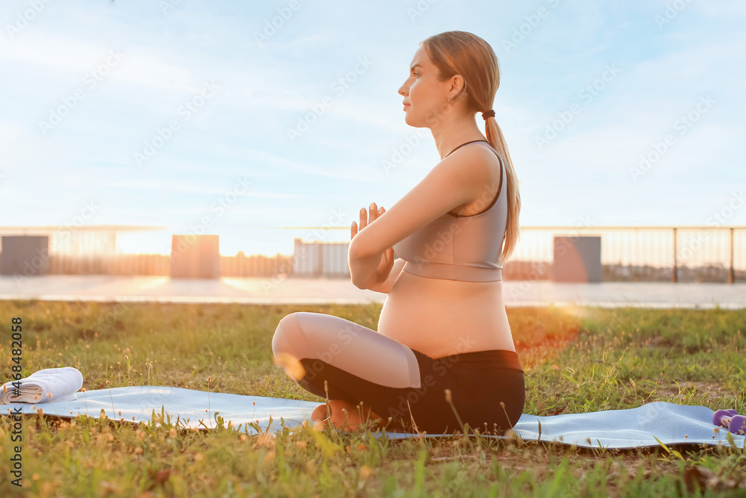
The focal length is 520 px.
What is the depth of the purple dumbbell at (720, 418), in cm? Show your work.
Opposite edges: (713, 414), (737, 414)
True size ~ 12.3 cm
Apparent size = 737 - 713 = 24 px
Distance = focal length * true size / apparent size = 520 * 12.3 / 24 = 266.5 cm
